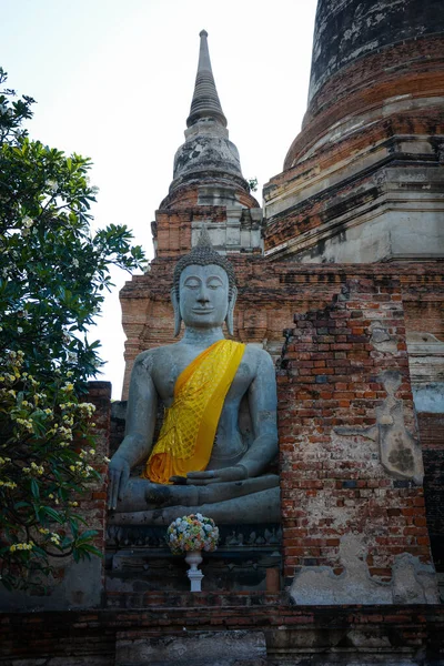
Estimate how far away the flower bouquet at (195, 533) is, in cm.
649.6
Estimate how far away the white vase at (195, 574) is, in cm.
642.2
